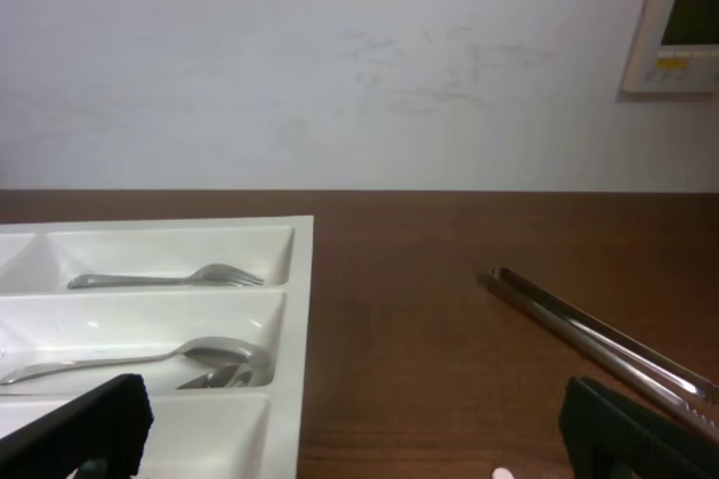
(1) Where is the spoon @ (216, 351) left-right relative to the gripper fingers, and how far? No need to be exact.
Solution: 4 inches to the left.
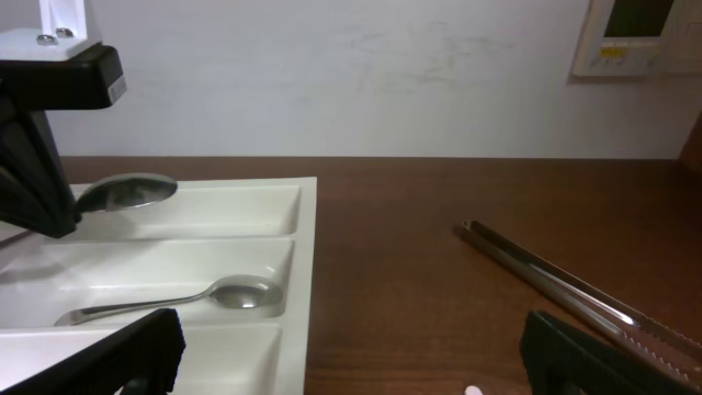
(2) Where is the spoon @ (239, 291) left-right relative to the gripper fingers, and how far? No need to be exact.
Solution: 4 inches to the left.
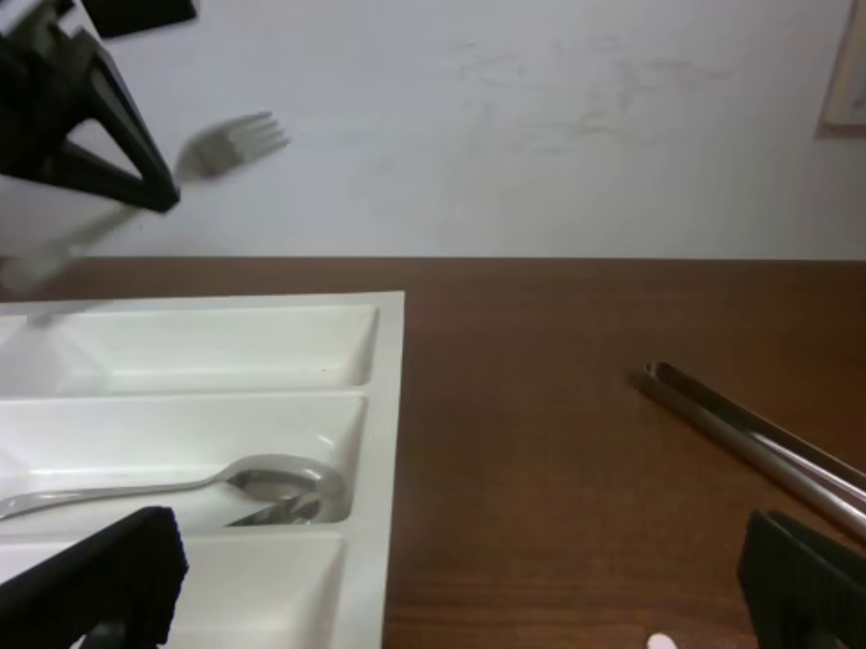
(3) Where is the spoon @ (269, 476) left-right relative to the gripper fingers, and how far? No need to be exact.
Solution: 4 inches to the left.
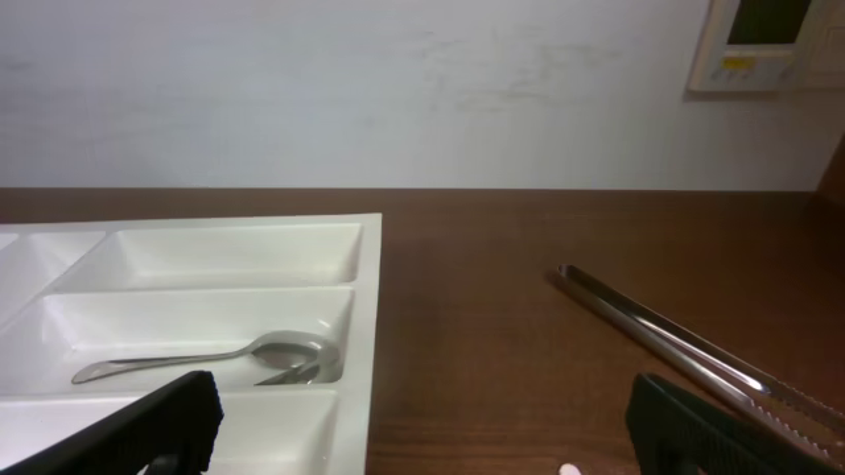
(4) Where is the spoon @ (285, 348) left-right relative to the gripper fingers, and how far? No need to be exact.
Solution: 4 inches to the left.
